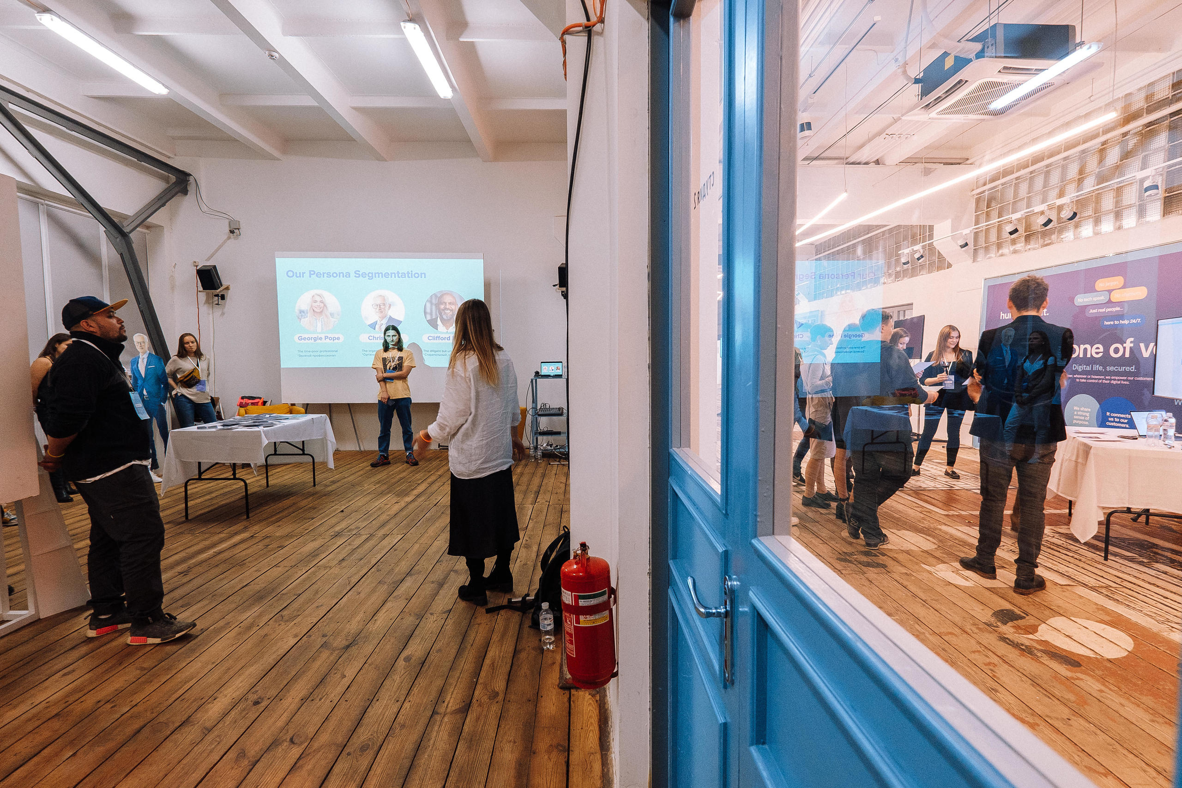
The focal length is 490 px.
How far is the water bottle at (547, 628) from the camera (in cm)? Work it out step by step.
Edge pixels: (545, 601), (548, 650)
Real size ≈ 23.5 cm
Apparent size = √((548 − 545)² + (650 − 601)²) = 49 px
Depth = focal length × real size ÷ apparent size = 490 × 23.5 ÷ 49 = 235.0 cm
